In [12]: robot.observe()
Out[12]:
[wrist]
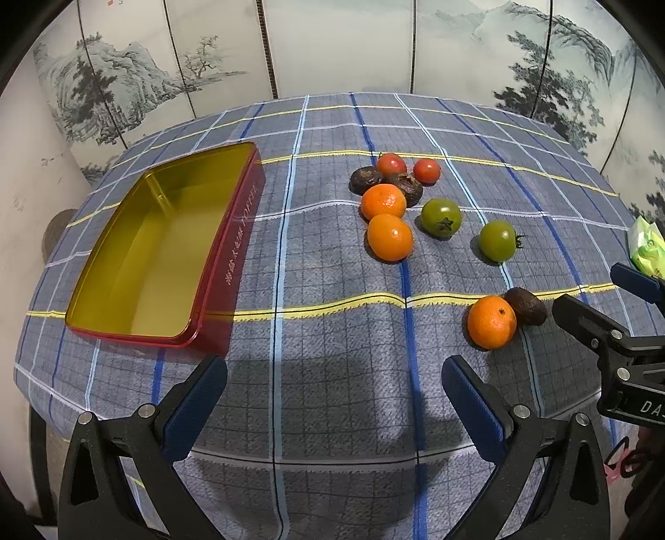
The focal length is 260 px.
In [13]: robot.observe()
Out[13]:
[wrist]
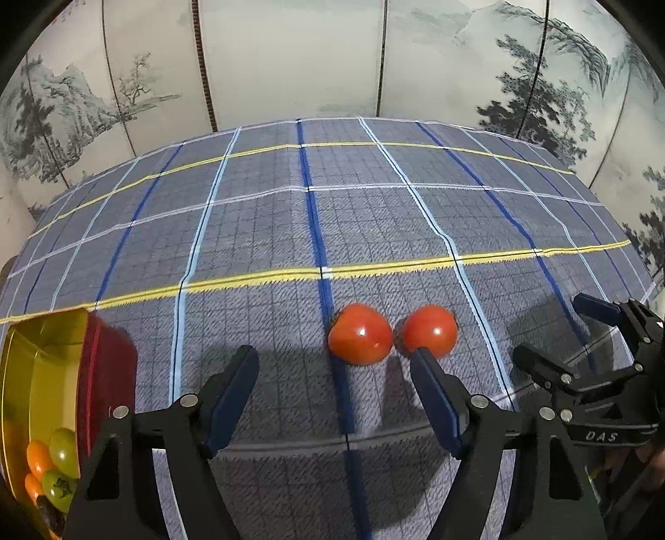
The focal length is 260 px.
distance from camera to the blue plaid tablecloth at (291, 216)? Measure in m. 0.211
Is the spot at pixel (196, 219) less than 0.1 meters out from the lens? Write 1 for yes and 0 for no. 0
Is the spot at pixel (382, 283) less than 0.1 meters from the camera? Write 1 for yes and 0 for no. 0
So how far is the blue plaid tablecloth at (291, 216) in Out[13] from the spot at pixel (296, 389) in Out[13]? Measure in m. 0.142
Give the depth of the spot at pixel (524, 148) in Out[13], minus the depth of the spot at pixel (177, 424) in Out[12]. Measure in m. 0.330
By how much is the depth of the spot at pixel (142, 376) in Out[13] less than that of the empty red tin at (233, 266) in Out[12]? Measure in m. 0.065
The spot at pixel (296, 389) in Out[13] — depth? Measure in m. 0.128
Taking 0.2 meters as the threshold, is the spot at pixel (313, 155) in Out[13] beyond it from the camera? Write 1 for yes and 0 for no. 1
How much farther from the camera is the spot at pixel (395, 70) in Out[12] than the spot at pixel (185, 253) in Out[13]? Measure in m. 0.457
